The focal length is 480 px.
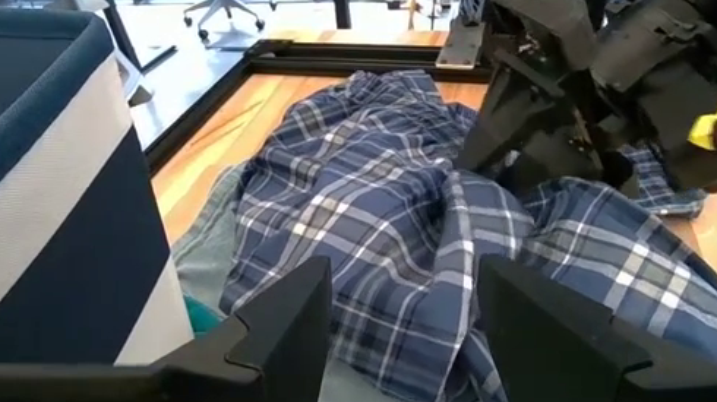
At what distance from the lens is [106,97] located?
16.2 centimetres

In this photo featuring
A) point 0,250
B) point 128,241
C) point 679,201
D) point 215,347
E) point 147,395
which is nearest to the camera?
point 147,395

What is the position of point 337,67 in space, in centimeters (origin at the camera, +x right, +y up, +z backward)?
(-3.3, 20.6, -73.0)

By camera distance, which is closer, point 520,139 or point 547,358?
point 547,358

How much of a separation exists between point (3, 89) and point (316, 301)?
0.578ft

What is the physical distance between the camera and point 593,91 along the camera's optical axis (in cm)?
26.3

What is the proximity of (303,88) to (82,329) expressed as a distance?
0.598 m

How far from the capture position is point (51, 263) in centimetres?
13.7

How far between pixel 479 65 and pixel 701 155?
1.553 feet

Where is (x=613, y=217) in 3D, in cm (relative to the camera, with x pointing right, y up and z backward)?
(13.4, -0.8, -25.0)

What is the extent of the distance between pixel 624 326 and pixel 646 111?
0.754ft

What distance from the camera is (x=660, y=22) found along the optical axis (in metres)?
0.258

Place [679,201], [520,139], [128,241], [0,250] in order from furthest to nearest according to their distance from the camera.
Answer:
[679,201] > [520,139] > [128,241] > [0,250]

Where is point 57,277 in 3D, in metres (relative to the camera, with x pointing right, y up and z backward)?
(-0.091, -0.023, -0.141)

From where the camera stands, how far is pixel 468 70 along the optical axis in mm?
684

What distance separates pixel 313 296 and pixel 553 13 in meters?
0.219

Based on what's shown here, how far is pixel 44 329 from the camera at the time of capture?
136 millimetres

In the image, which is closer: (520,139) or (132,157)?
(132,157)

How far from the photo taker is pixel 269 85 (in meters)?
0.735

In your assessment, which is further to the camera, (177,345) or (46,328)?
(177,345)

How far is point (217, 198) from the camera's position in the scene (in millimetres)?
481

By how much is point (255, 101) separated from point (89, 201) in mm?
561

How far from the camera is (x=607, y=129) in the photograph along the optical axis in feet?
0.902
